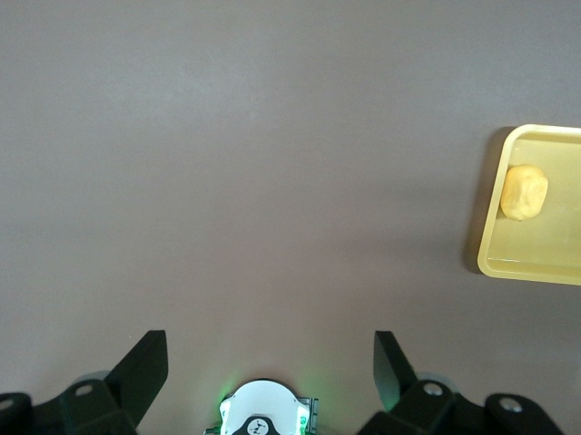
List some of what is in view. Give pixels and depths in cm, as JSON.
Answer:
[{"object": "potato", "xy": [525, 191], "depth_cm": 56.2}]

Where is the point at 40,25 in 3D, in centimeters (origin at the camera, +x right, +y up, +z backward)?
(-41.9, 32.5, -58.0)

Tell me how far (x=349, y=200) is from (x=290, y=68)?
242mm

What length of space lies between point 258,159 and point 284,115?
8.6 cm

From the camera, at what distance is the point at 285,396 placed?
706 millimetres

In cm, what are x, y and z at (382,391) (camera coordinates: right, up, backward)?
(3.4, -6.6, -13.5)

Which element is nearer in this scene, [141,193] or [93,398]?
[93,398]

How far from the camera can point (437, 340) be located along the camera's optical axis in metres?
0.673

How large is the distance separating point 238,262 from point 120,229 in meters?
0.232

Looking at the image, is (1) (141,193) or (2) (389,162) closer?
(2) (389,162)

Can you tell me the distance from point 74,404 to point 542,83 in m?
0.699

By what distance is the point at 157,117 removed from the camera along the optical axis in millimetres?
606

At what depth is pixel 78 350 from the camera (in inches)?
29.05

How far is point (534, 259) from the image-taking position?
627 millimetres

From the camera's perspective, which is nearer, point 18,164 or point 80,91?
point 80,91

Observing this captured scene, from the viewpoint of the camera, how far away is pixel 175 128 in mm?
608

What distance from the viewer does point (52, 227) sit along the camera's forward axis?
67.1cm

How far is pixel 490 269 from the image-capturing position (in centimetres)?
61.5
